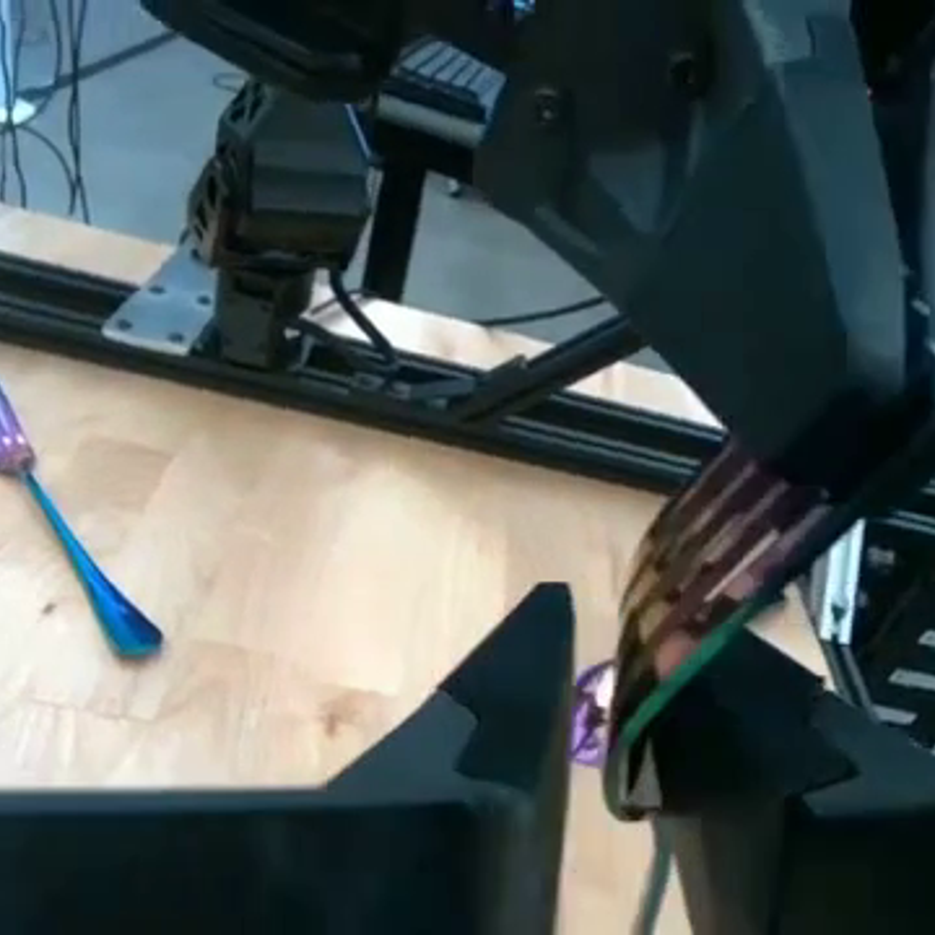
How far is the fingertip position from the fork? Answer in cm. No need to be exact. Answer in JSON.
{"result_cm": 38}
